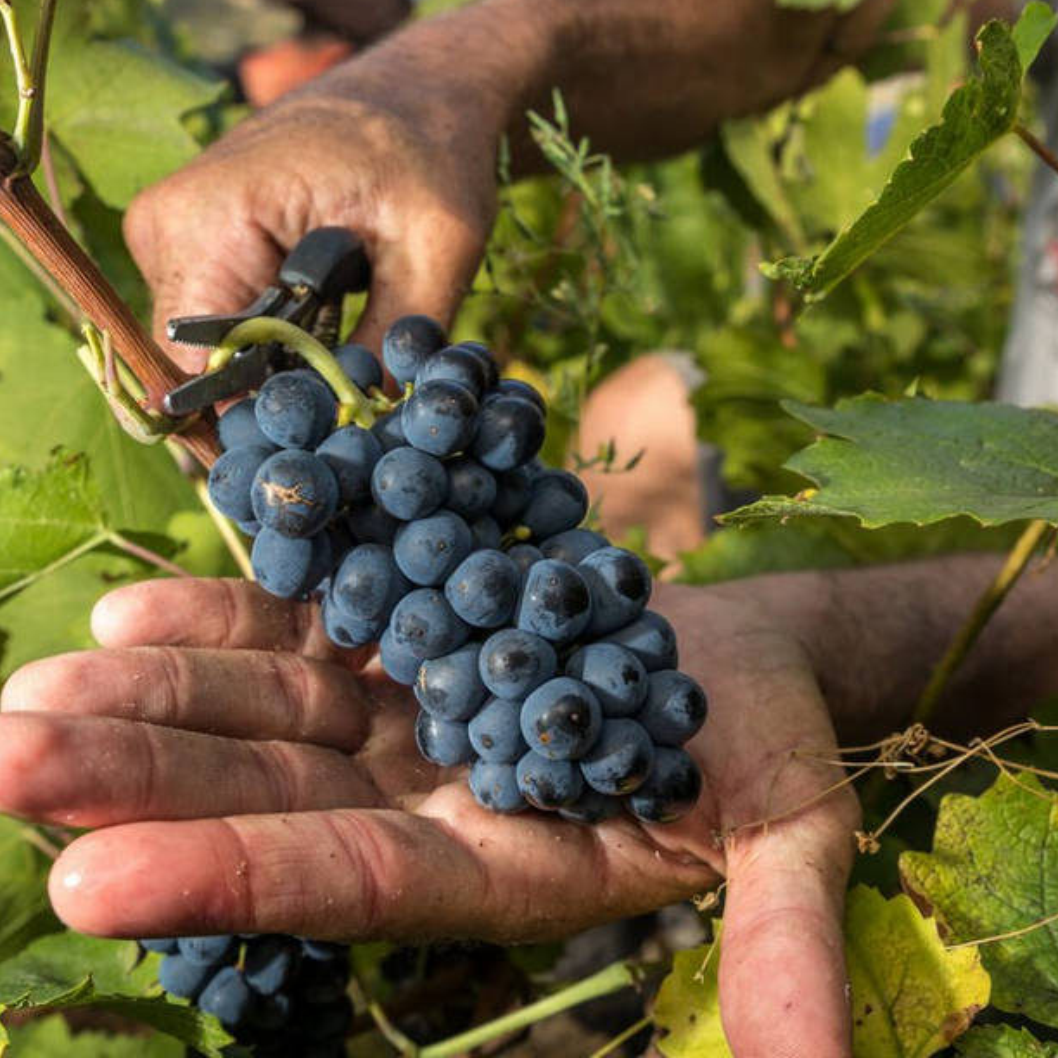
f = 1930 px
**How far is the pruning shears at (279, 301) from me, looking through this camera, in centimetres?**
Approx. 47.1 centimetres.

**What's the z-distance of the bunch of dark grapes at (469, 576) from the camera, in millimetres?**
Approx. 409 millimetres.

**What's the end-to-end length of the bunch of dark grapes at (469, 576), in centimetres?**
Approx. 12.8 centimetres.

